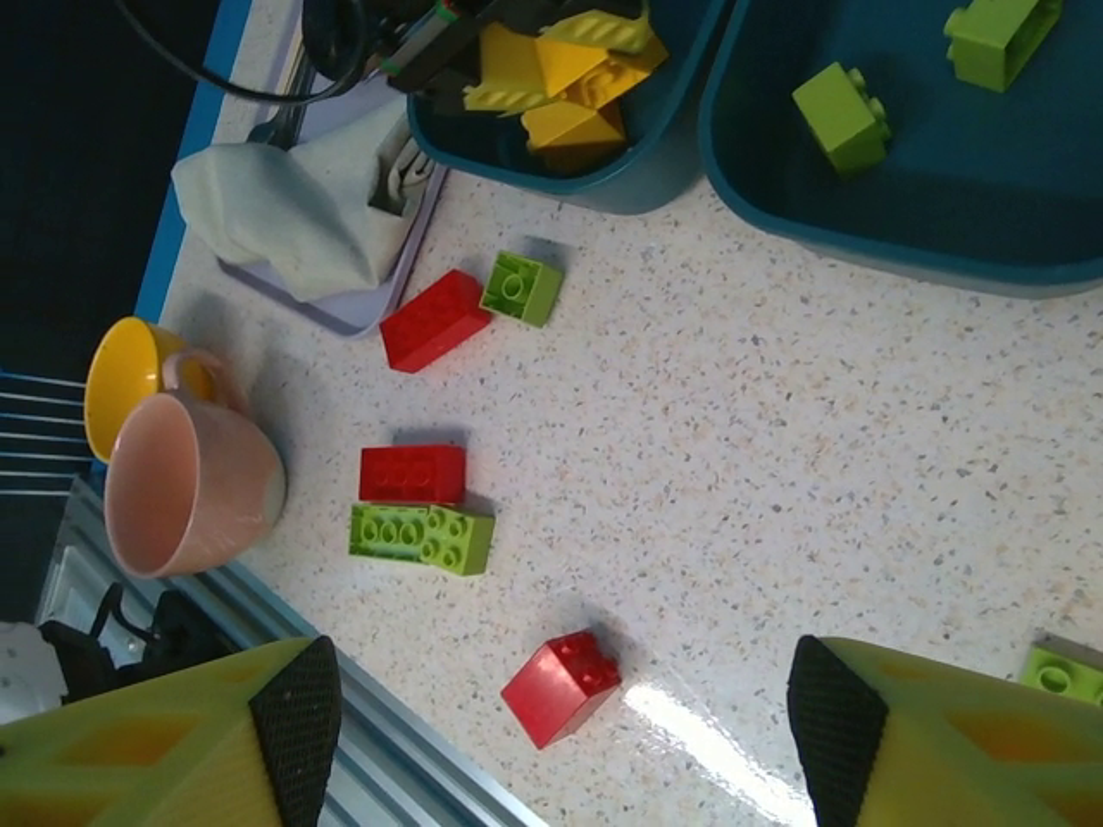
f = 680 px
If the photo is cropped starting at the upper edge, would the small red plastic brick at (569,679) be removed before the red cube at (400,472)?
no
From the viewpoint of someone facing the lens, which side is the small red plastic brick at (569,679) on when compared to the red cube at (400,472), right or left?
left
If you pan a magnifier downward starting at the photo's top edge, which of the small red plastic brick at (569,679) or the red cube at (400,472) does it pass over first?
the red cube
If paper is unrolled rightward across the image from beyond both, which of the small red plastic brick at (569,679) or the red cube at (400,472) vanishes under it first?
the red cube
